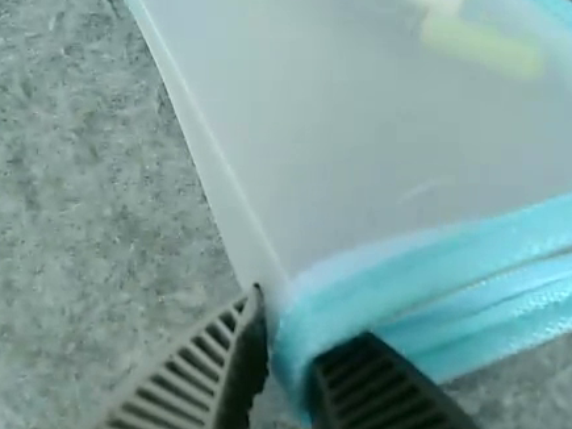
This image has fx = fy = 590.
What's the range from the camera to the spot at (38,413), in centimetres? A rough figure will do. About 18 cm.
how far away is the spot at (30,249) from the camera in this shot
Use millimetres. Looks like 206 mm.
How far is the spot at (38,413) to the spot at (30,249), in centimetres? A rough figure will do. Roughly 5 cm in a straight line.
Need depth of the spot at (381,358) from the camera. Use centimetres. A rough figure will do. The spot at (381,358) sits about 9 cm away.
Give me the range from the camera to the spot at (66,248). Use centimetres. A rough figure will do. Somewhere near 20 cm.
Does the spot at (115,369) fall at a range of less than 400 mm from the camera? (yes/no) Yes
